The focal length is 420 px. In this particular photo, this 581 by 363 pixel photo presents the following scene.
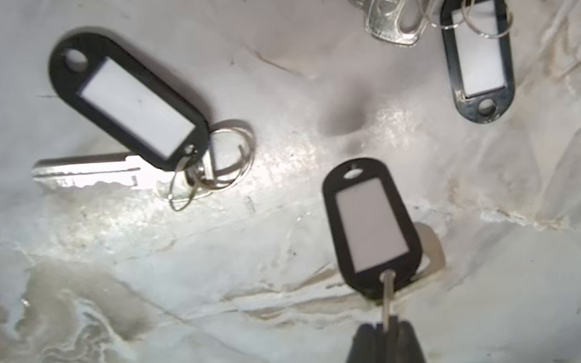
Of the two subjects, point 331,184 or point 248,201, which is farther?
point 248,201

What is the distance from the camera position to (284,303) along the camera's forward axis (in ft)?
0.602

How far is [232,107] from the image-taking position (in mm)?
141

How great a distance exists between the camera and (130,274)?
174mm

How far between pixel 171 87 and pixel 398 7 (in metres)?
0.074

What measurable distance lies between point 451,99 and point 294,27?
2.32 inches

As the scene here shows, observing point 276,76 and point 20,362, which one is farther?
point 20,362

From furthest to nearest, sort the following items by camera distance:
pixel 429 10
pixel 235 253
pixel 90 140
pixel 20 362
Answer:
pixel 20 362 → pixel 235 253 → pixel 90 140 → pixel 429 10

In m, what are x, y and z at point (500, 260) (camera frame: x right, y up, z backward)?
(0.092, -0.033, -0.176)

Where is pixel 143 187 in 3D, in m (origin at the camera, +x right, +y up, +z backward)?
(-0.046, 0.000, -0.155)

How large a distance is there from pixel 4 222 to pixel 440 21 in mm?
152

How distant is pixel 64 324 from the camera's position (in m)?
0.185

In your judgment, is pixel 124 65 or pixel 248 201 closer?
pixel 124 65

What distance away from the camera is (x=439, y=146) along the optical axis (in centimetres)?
14.8

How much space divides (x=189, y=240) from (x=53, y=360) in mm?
70

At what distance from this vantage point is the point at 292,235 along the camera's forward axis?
0.548 ft

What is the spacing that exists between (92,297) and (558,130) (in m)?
0.182

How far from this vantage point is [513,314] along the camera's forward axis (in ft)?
0.631

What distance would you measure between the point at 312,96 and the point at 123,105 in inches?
2.18

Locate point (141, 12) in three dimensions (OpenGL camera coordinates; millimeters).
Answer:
(-41, 46, -127)

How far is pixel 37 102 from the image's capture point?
14.2 cm

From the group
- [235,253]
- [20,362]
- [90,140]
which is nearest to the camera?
[90,140]

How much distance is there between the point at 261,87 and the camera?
0.452 ft
